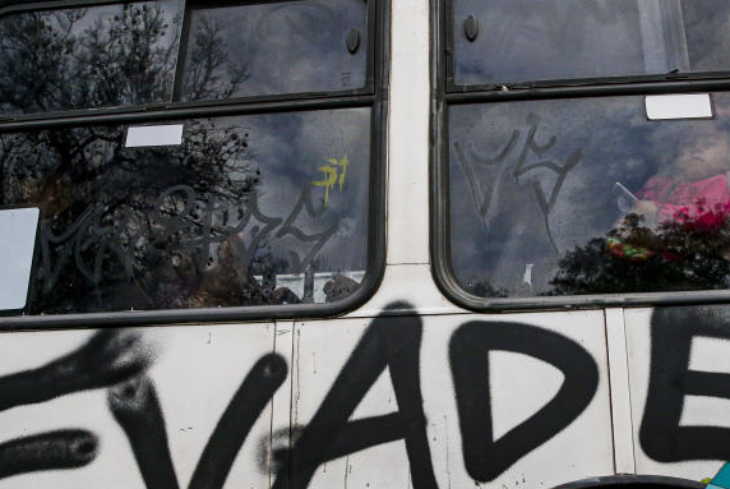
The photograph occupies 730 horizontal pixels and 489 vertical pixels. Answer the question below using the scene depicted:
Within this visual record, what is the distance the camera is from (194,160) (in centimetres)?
223

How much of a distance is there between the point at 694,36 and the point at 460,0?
662 millimetres

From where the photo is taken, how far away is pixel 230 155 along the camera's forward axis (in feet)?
7.24

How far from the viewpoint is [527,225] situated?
6.44 feet

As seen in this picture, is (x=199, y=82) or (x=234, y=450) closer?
(x=234, y=450)

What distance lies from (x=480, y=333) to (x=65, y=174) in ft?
4.24

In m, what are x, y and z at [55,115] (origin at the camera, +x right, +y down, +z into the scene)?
(-0.89, -0.37, 2.36)

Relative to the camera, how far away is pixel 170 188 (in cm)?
222

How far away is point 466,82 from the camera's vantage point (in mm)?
2111

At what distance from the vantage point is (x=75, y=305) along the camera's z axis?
2.16 metres

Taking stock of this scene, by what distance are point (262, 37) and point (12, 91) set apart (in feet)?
2.55

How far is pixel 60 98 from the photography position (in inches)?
94.3

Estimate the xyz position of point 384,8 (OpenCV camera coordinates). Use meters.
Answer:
(0.06, -0.67, 2.22)

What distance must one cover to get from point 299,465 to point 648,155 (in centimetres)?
121

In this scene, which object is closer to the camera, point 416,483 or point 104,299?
point 416,483

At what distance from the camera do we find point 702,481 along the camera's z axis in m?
1.65

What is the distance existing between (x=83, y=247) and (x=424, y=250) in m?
0.97

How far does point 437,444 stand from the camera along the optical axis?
5.89 feet

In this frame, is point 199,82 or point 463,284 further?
point 199,82

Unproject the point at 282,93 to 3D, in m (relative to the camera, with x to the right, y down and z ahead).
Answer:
(-0.23, -0.42, 2.23)

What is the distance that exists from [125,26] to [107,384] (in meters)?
1.10
